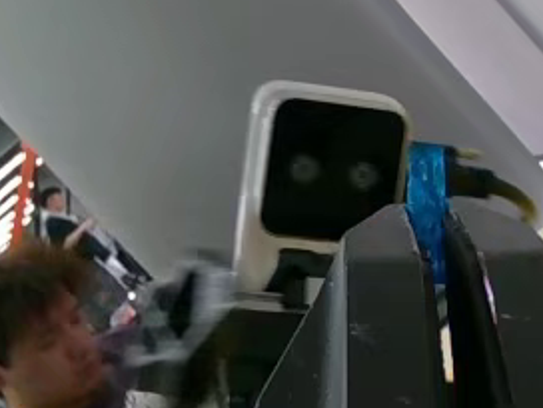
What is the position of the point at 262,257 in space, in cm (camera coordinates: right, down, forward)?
(-0.2, 1.5, 21.9)

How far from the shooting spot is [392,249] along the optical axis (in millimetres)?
78

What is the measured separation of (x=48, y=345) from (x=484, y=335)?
1077mm

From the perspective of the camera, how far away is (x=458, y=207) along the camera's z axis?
92 millimetres

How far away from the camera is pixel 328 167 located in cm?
21.8

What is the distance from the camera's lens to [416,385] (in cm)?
6.3

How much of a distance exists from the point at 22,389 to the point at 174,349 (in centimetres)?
98.4

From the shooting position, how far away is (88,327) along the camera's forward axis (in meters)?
1.134

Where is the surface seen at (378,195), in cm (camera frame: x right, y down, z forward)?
(3.0, -0.2, 21.9)

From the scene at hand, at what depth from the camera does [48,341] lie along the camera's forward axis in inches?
42.80

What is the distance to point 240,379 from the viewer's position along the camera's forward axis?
0.528 ft

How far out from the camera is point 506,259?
2.95 inches

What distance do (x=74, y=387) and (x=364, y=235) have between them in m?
1.075

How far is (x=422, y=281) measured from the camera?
2.86 inches

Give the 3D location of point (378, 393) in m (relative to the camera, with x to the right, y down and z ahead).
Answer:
(0.008, 0.015, 0.062)
